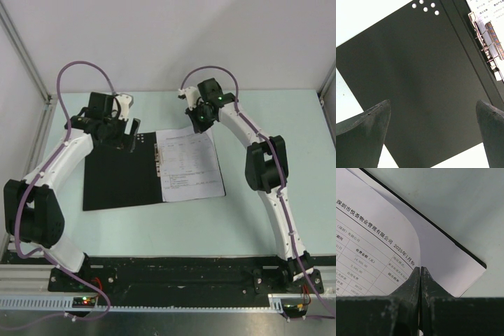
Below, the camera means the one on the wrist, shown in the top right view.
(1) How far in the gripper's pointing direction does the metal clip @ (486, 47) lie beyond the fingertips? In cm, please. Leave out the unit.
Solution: 14.6
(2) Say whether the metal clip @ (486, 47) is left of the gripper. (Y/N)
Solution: N
